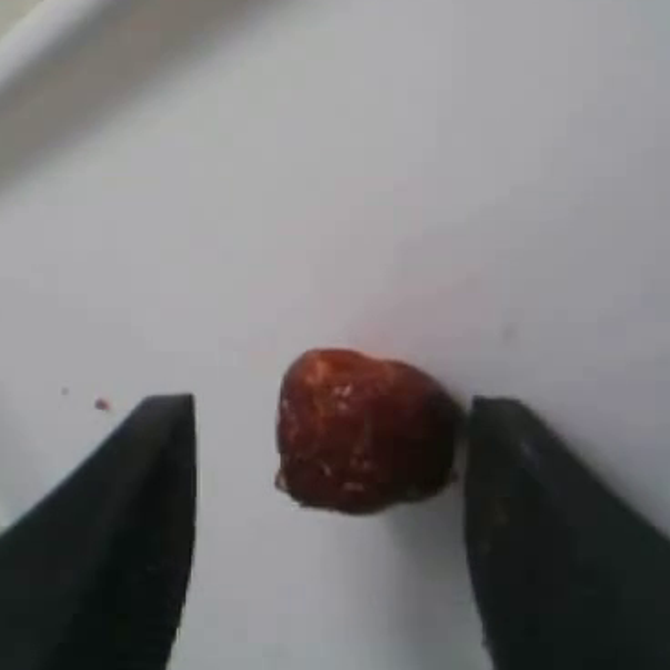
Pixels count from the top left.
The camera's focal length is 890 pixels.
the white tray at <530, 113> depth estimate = 10.7 cm
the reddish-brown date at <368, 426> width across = 2.4 cm
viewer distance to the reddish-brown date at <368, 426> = 11.6 cm
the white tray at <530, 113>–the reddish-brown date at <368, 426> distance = 4.5 cm
